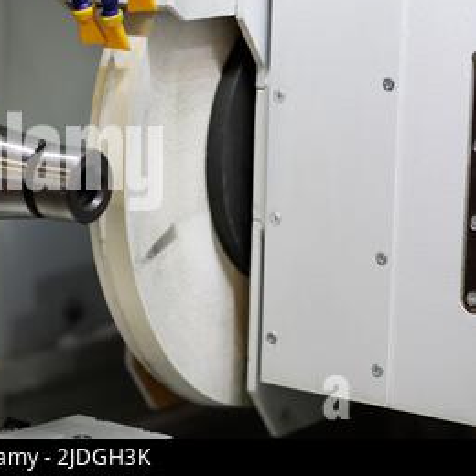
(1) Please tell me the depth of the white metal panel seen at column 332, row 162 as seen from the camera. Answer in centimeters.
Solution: ~131.4 centimeters.
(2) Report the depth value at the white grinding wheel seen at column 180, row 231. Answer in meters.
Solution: ~1.350 meters.
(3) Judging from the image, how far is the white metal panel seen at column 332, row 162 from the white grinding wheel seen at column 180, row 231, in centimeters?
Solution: ~11.0 centimeters.
